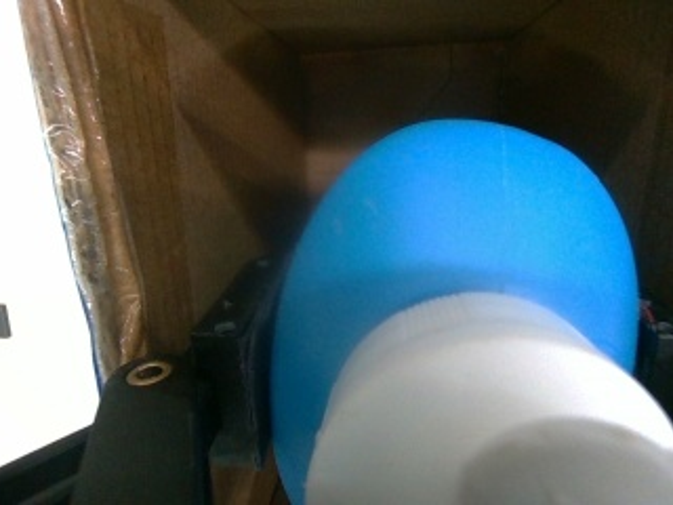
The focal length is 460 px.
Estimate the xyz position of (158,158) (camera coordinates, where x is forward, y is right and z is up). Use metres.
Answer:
(0.072, -0.027, 0.014)

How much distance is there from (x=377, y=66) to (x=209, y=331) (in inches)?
6.67

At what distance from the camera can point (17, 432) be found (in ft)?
1.018

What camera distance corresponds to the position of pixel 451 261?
0.209 feet

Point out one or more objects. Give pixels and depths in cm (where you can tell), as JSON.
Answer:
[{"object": "white cap", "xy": [491, 411]}, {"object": "blue bottle", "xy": [459, 230], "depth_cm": 6.4}]

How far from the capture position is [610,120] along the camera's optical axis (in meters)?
0.087

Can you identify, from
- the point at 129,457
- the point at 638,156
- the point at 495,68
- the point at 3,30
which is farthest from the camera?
the point at 3,30

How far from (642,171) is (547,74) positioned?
79mm

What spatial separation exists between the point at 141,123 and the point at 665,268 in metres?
0.084

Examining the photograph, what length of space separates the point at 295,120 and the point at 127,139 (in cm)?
13.2

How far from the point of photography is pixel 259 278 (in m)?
0.087

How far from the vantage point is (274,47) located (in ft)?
0.510

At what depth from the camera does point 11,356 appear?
294 mm

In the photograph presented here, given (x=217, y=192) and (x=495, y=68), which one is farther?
(x=495, y=68)

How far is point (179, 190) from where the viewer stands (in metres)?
0.079

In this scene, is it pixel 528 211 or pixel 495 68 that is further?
pixel 495 68

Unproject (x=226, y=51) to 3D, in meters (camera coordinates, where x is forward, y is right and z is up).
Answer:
(0.097, -0.023, 0.042)

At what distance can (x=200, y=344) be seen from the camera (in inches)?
2.76
